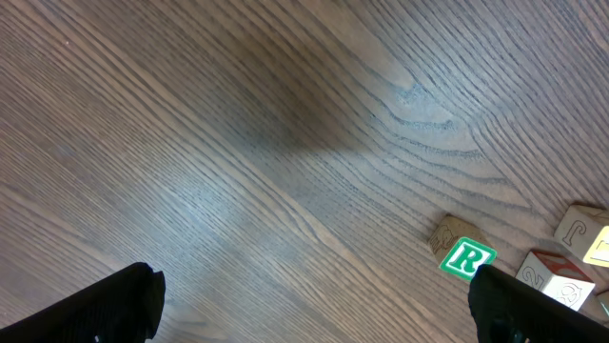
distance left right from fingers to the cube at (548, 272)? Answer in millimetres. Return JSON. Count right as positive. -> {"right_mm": 177}
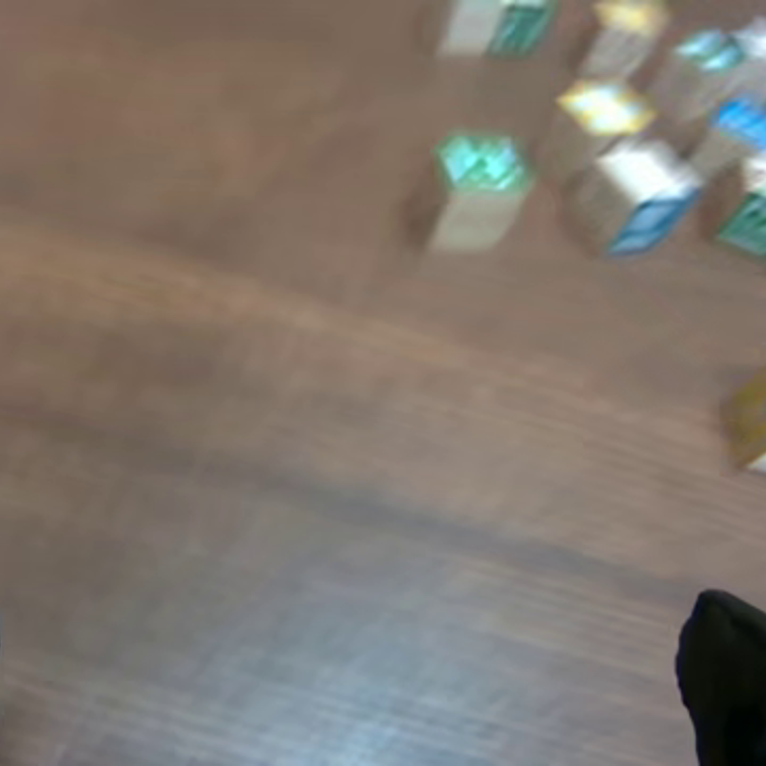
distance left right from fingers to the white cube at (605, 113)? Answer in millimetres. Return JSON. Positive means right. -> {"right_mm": 127}
